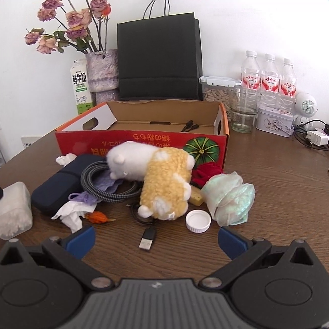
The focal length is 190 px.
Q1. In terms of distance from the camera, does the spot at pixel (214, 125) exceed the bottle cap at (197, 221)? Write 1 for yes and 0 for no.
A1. 1

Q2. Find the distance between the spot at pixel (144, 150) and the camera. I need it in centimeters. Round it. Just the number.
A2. 25

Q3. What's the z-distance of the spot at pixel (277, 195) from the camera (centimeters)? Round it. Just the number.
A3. 25

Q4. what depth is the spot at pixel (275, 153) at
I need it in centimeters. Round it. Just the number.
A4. 37

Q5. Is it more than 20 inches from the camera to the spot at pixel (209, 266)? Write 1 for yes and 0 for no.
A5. 0

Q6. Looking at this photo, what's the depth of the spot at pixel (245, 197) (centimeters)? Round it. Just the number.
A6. 19

